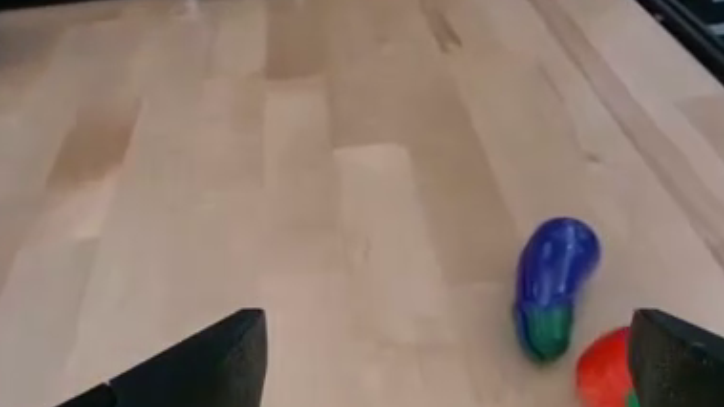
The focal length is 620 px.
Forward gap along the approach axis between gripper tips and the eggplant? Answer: 169 millimetres
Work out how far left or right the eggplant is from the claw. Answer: 70 millimetres right
